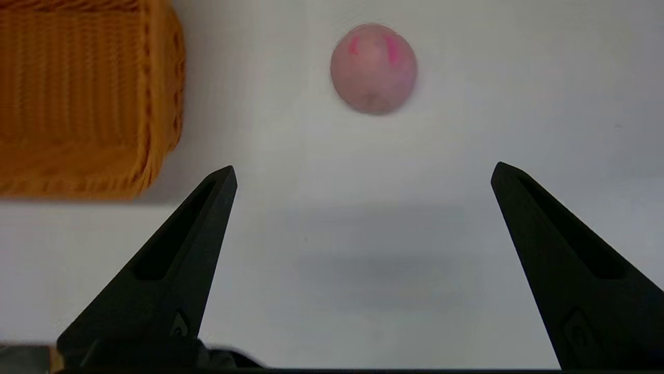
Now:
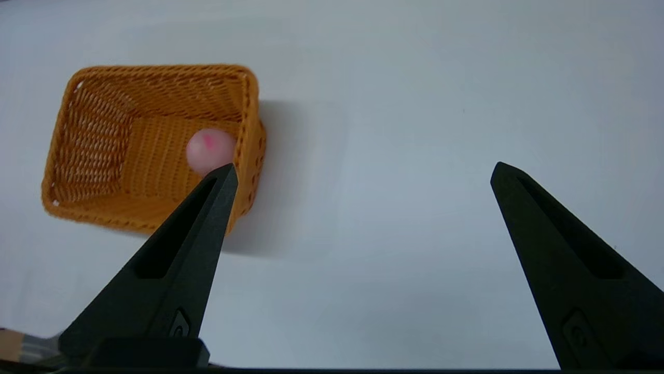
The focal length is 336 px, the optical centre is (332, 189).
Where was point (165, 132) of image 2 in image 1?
[8, 35]
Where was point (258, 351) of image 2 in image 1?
[224, 316]
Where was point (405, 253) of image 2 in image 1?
[396, 170]
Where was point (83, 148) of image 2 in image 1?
out of view
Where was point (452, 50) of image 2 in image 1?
out of view
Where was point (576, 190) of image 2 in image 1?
[589, 71]
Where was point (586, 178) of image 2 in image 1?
[601, 56]
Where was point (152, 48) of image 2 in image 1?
out of view
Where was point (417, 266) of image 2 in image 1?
[411, 184]
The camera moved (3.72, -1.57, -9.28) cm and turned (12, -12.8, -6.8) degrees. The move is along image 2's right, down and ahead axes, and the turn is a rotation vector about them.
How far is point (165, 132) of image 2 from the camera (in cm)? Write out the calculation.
Match in image 1: (8, 35)
Lens distortion: small
Without the rotation = (8, 35) rotated by (-12, 12.8, 6.8) degrees = (156, 105)
Parallax in y = 105 - 132 = -27 px
Pixels from centre = 105 - 189 = -84 px
Depth = (focal length * move down - pixels from centre * move ahead) / parallax = (336 * (-1.57) - (-84) * (-9.28)) / (-27) = (-527.52 - 779.52) / (-27) = -1307.04 / (-27) = 48.4 cm
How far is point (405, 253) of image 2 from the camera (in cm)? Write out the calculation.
Match in image 1: (396, 170)
Lens distortion: small
Without the rotation = (396, 170) rotated by (-12, 12.8, 6.8) degrees = (478, 255)
Parallax in x = 478 - 405 = 73 px
Pixels from centre = 478 - 332 = 146 px
Depth = (focal length * move right - pixels from centre * move ahead) / parallax = (336 * 3.72 - 146 * (-9.28)) / 73 = (1249.92 - (-1354.88)) / 73 = 2604.8 / 73 = 35.7 cm
